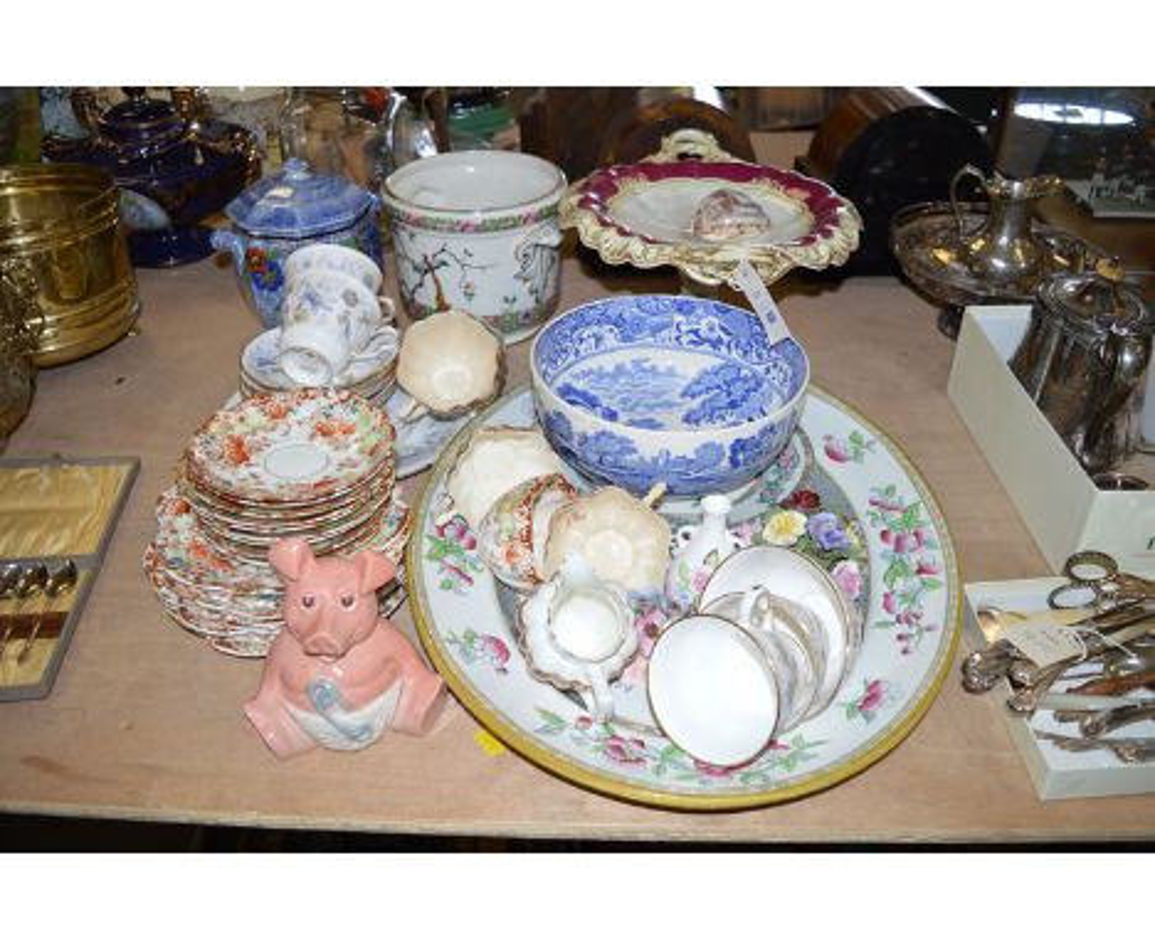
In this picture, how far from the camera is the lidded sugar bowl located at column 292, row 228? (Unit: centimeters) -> 126.9
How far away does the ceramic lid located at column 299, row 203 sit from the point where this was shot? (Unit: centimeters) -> 127.8
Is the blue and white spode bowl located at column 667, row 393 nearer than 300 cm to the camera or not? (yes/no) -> yes
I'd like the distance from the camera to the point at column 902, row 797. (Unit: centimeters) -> 97.6
